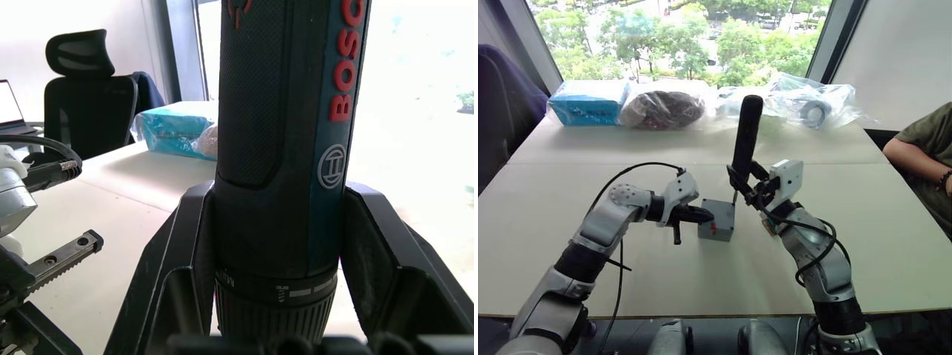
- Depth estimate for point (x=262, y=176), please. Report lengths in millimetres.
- 69mm
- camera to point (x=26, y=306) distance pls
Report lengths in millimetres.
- 145mm
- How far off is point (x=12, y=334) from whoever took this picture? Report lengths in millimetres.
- 142mm
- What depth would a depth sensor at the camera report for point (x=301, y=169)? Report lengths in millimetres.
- 67mm
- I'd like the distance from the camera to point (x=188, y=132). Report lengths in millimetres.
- 579mm
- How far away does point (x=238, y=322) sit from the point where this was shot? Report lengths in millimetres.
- 84mm
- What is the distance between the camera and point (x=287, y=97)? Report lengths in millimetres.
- 63mm
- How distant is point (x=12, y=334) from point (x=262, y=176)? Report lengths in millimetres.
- 160mm
